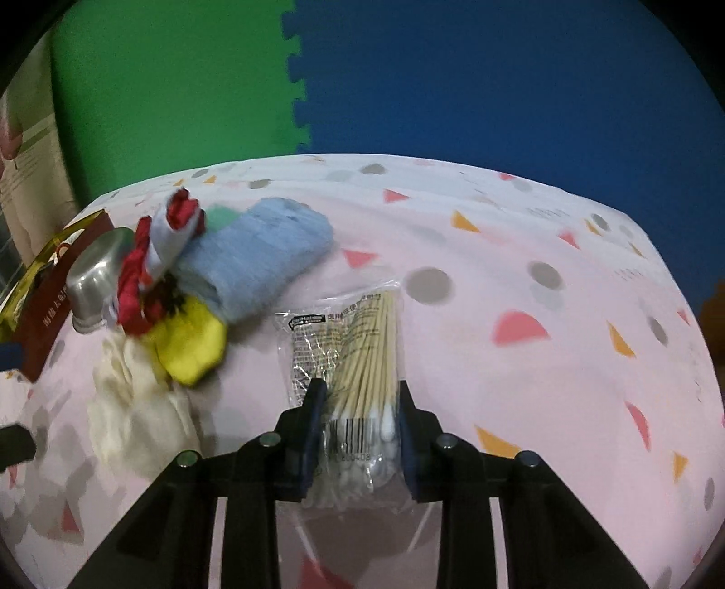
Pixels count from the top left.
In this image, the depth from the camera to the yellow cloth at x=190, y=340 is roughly one hundred thirty-four millimetres.
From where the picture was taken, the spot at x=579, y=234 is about two hundred twenty-five millimetres away.
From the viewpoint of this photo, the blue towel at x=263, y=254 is one hundred fifty-one millimetres away.
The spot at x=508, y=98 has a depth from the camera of two hundred thirty-six millimetres.
